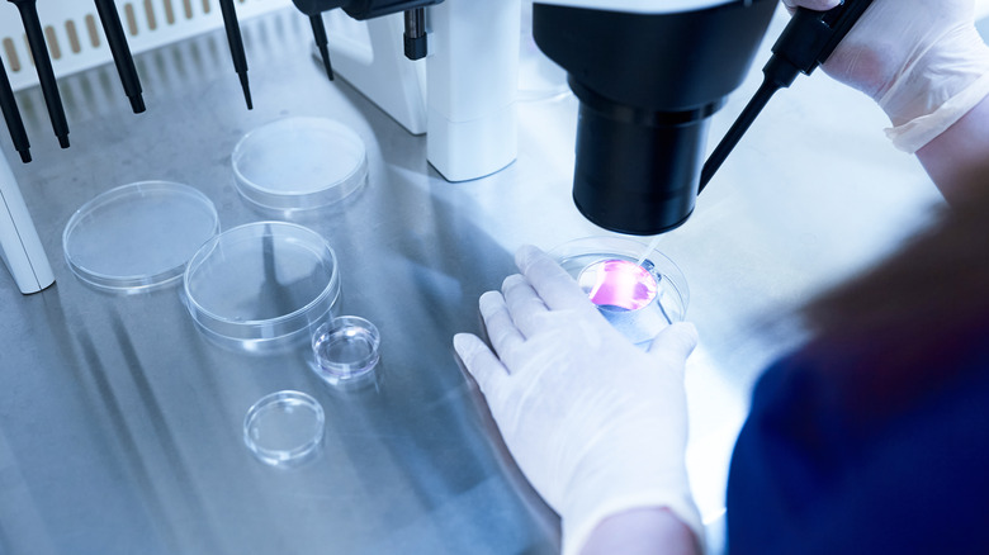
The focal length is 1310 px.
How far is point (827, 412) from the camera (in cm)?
60.5
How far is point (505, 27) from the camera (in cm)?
78.5
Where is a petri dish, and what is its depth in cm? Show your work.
Pixel: (261, 285)
Opposite edges: (185, 302), (337, 269)
Size in pixels = sqrt((337 - 185)**2 + (302 - 269)**2) = 156 px
True size ~ 9.2 cm
Depth = focal length * true size / size in pixels = 1310 * 9.2 / 156 = 77.3 cm
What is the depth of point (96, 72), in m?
0.906
